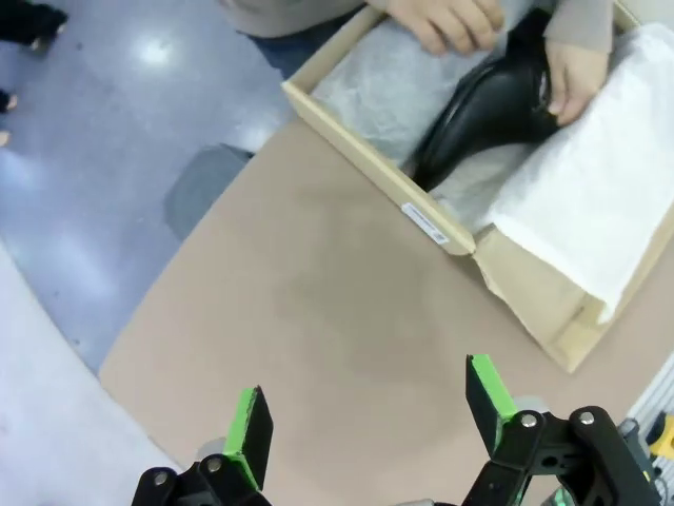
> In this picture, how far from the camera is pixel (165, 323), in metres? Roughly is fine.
around 0.44 m
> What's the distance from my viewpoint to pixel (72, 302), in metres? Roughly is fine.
around 1.33 m
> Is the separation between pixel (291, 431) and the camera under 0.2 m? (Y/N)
N
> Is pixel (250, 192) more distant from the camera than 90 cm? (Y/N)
N
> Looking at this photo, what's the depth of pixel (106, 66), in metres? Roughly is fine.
around 1.24 m
